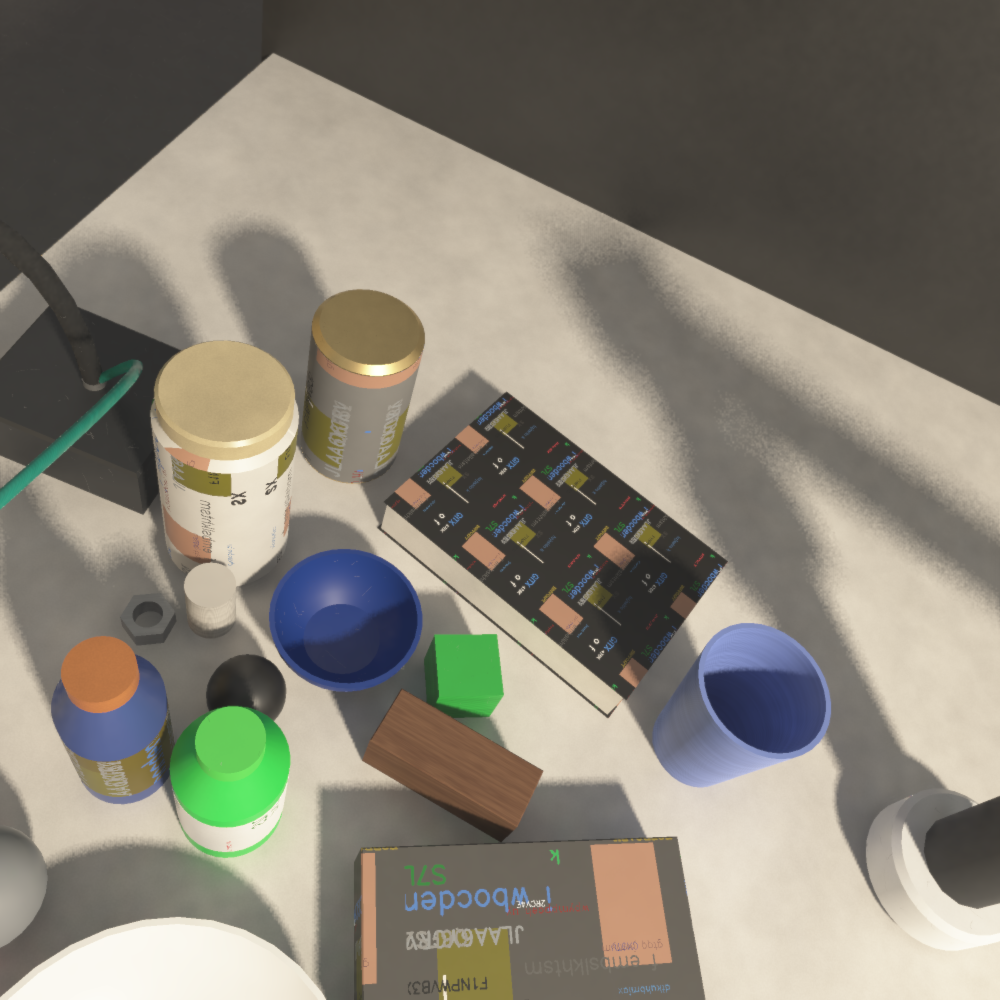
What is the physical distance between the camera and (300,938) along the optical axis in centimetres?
47.8

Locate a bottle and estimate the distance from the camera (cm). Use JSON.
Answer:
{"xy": [230, 780], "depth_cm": 41.3}

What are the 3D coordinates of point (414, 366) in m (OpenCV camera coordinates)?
(-0.050, -0.078, 0.547)

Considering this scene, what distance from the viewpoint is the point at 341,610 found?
0.57m

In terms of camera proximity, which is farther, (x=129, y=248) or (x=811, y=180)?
(x=811, y=180)

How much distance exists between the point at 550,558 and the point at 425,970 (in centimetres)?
24.7

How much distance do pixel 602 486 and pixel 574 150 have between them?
336 millimetres

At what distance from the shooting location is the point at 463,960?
45.6 centimetres

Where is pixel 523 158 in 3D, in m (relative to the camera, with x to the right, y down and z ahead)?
(0.021, -0.302, 0.828)

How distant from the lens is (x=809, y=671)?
0.52 metres

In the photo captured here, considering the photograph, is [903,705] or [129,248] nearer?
[903,705]

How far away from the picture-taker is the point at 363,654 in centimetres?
56.2

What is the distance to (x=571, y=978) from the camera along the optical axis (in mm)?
463

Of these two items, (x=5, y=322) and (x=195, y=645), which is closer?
(x=195, y=645)

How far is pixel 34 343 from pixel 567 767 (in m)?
0.41

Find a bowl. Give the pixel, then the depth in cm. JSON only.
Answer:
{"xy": [345, 619], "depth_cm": 57.1}

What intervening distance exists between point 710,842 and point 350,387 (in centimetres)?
34.1

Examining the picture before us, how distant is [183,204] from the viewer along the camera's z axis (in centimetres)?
72.6

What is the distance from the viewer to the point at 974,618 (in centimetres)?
69.3
